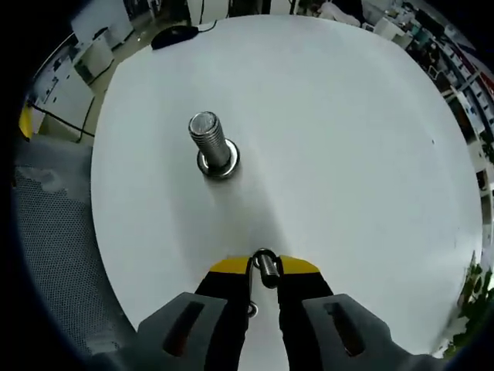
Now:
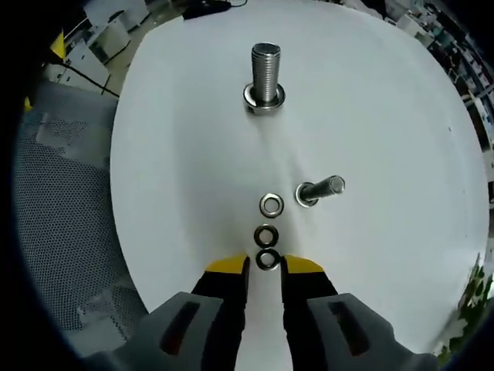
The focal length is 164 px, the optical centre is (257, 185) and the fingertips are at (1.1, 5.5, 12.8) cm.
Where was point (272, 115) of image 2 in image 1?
[228, 177]
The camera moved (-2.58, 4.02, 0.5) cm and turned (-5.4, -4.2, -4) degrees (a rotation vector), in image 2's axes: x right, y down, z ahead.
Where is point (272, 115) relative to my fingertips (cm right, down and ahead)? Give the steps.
In image 1: (228, 177)
Lens distortion: too large to triangulate
Depth by eye ≈ 13.9 cm
Right of the camera ≈ 1.3 cm
Down from the camera ≈ -6.4 cm
Offset = (right, down, depth) - fingertips = (1.3, -6.4, 13.9) - (1.1, 5.5, 12.8) = (0.2, -11.9, 1.1) cm
If I closed now, would that point be between the fingertips? no
